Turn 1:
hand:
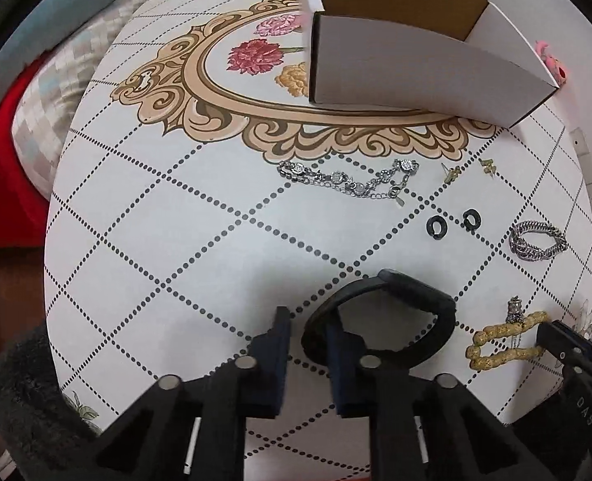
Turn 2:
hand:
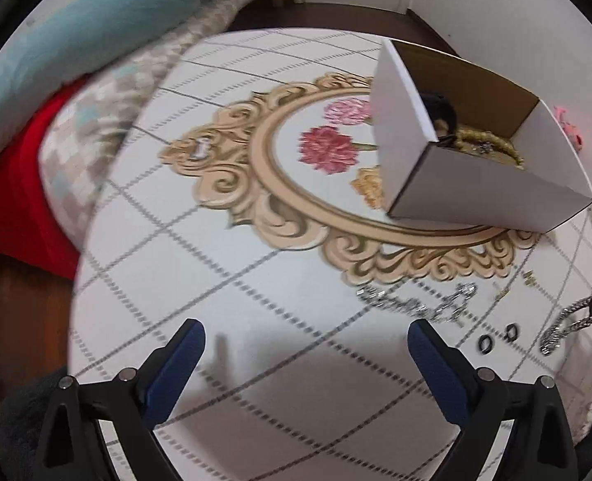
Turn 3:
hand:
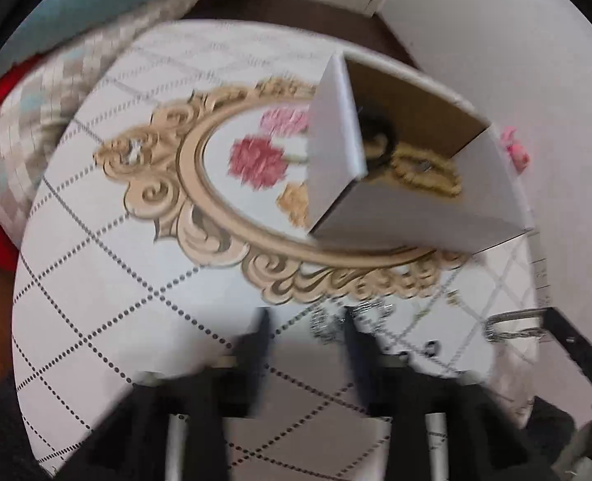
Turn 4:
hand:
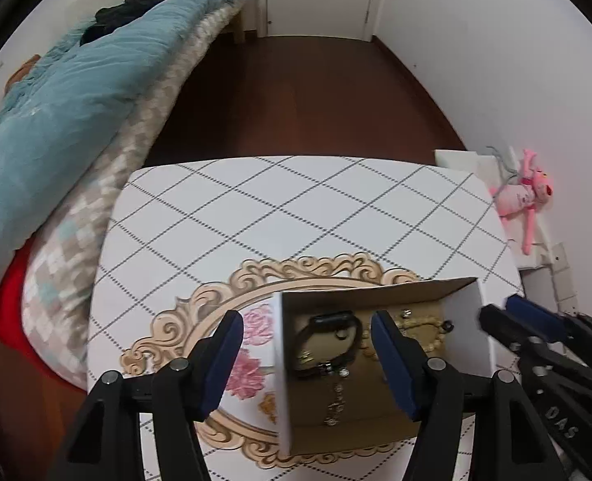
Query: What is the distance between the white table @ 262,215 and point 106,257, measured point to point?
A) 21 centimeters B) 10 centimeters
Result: A
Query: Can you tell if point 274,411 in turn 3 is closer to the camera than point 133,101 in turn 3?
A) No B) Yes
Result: B
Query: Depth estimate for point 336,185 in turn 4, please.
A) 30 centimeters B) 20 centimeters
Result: A
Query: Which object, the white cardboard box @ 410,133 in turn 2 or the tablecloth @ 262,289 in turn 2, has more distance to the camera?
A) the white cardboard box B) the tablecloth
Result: B
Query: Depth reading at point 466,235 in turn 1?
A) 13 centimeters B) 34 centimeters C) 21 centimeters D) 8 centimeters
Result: A
